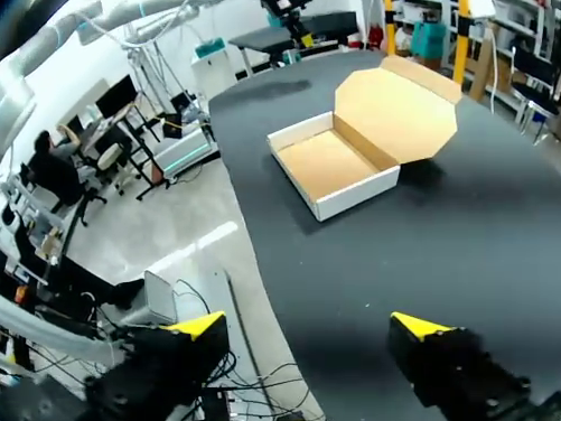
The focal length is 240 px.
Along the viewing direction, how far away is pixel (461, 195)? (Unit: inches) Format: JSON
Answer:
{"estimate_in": 11.7}
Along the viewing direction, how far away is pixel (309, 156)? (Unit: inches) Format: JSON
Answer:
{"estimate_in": 16.7}
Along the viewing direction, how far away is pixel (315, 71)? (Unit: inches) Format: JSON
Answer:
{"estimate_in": 28.0}
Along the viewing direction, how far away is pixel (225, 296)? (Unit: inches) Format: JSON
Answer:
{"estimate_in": 39.8}
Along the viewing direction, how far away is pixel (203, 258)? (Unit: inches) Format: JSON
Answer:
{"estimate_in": 50.3}
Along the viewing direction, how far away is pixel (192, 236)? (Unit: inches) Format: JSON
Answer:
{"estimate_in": 55.3}
